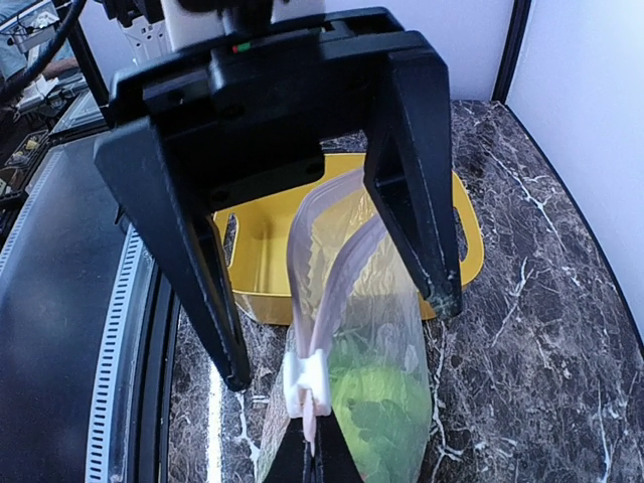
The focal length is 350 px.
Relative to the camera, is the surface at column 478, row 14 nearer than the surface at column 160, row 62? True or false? false
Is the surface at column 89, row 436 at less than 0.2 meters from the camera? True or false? false
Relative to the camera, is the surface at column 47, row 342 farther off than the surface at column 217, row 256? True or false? true
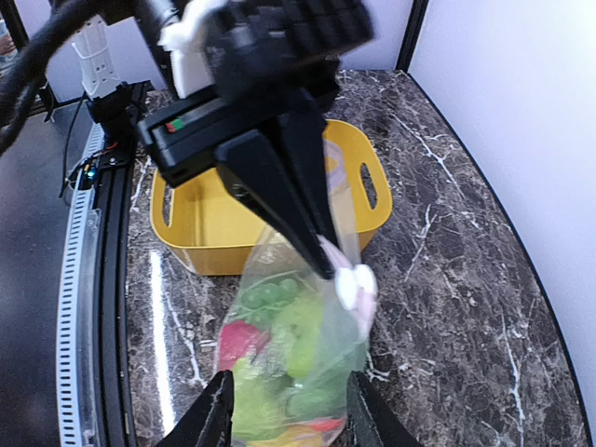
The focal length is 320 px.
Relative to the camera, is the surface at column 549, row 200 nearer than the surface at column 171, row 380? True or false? false
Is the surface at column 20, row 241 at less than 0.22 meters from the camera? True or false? false
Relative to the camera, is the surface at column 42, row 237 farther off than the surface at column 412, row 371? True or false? true
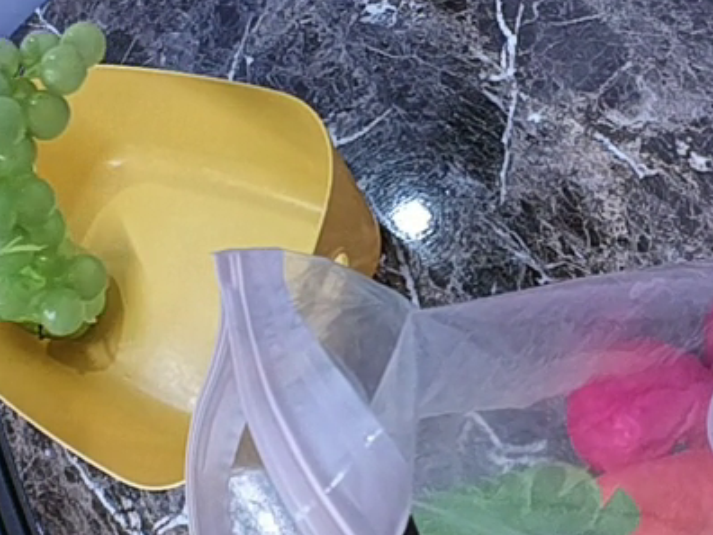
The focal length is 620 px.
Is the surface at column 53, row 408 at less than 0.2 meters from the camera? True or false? false
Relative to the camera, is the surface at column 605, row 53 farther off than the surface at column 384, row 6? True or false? false
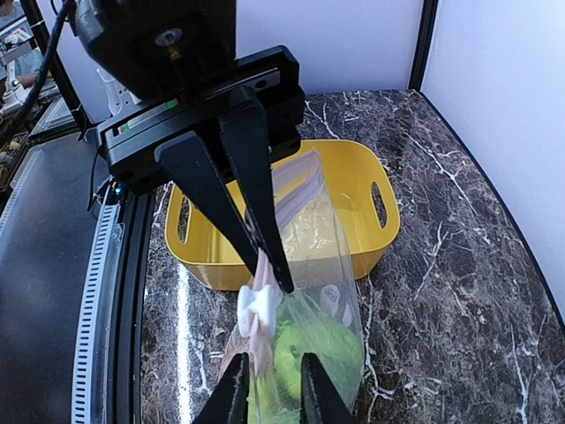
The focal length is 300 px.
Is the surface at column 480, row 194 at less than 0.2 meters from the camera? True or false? false
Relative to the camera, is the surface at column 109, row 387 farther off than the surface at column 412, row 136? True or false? false
